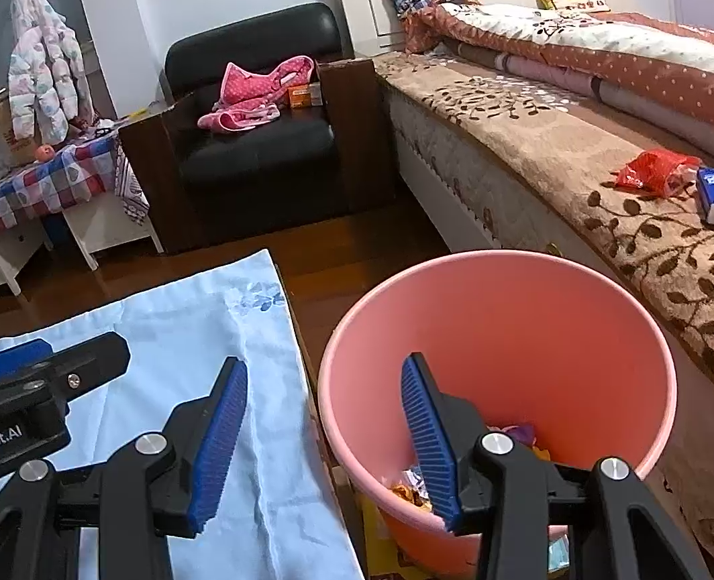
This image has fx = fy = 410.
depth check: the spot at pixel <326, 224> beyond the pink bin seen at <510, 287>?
yes
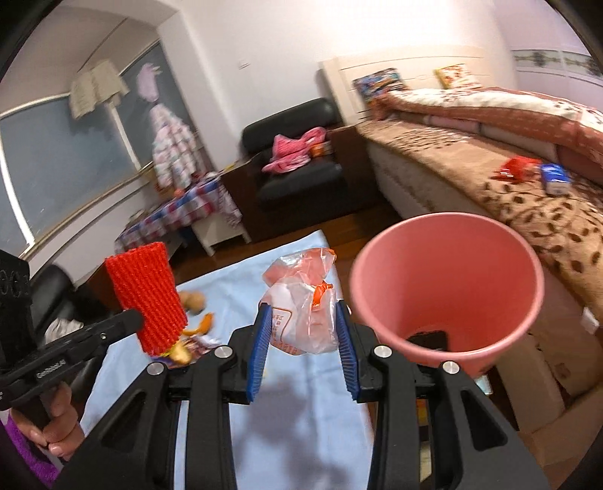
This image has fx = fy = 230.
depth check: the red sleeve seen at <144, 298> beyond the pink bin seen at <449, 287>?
no
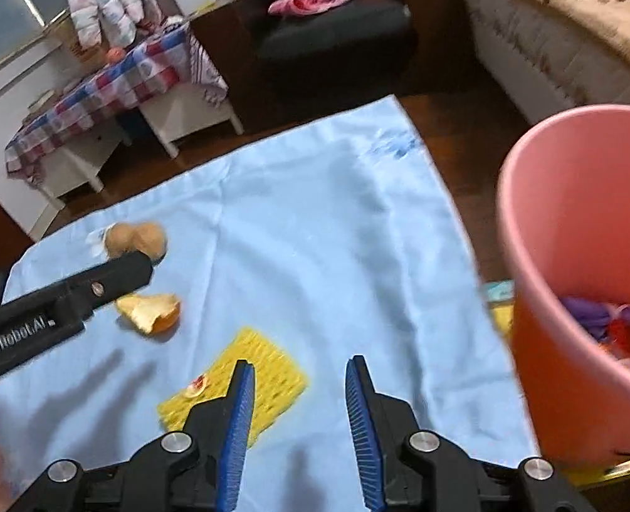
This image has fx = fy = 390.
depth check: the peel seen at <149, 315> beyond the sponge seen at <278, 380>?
yes
